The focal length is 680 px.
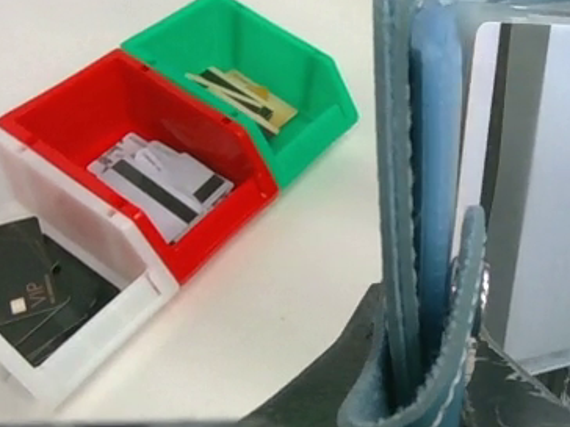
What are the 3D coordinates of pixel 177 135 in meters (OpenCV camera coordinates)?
(-0.090, -0.069, 0.622)

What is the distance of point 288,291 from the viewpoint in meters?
0.572

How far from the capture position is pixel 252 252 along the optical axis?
592 mm

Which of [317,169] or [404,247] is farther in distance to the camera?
[317,169]

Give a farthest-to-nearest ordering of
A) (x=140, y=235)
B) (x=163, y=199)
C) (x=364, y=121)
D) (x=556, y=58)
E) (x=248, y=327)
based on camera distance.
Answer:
(x=364, y=121) > (x=163, y=199) > (x=248, y=327) > (x=140, y=235) > (x=556, y=58)

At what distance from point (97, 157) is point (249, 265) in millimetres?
168

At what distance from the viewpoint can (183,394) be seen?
1.698ft

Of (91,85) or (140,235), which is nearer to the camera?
(140,235)

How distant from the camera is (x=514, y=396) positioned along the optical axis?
0.081 metres

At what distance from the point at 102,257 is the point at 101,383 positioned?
98 mm

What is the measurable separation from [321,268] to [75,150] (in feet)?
0.762

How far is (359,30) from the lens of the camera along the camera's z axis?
2.557ft

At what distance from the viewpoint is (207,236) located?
0.554 meters

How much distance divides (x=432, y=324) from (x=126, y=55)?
55.8 cm

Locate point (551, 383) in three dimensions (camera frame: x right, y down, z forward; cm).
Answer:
(21.9, 14.2, 53.0)

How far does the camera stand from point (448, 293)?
0.096 metres

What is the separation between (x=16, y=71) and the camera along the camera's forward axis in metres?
0.702

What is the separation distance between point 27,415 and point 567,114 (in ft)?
1.518

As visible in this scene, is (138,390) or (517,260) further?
(138,390)

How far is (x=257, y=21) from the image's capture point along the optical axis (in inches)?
25.75

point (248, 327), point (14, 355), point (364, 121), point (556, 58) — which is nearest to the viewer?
point (556, 58)

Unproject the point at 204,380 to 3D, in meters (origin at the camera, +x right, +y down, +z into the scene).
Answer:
(-0.057, 0.124, 0.525)

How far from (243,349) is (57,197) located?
0.179 metres
